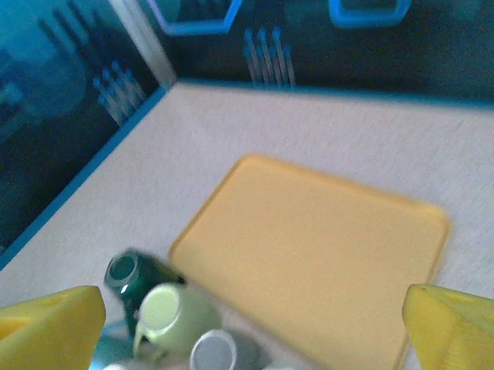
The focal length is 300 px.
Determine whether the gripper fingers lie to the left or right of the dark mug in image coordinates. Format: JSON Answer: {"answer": "right"}
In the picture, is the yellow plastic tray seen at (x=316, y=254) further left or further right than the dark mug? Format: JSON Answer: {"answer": "right"}
